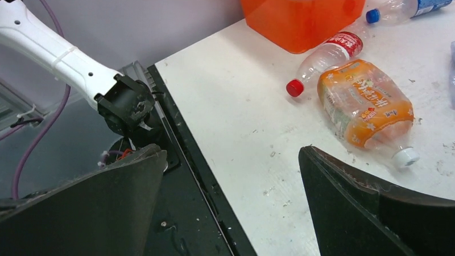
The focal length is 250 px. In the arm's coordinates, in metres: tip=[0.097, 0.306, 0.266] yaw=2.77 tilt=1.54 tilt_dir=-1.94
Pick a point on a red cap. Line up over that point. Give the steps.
Red cap: at (295, 88)
Where the gripper would land: (273, 244)
Gap right in the picture: about 0.072 m
Gap up in the picture: about 0.262 m
Picture right, in the arm's axes = (cos(yaw), sin(yaw)) = (cos(2.77), sin(2.77)) = (-0.932, 0.363)
Picture up, in the arm's axes = (-sin(yaw), cos(yaw)) = (-0.363, -0.932)
Move = gap right * picture right + gap up * picture up = 0.072 * (-0.932, 0.363) + 0.262 * (-0.363, -0.932) = (-0.162, -0.218) m
Target = tip + move = (0.097, 0.306) + (-0.162, -0.218) = (-0.065, 0.088) m
Length of the move = sqrt((-0.162)^2 + (-0.218)^2) = 0.272 m
Lined up already (within 0.02 m)? 0.272 >= 0.02, so no
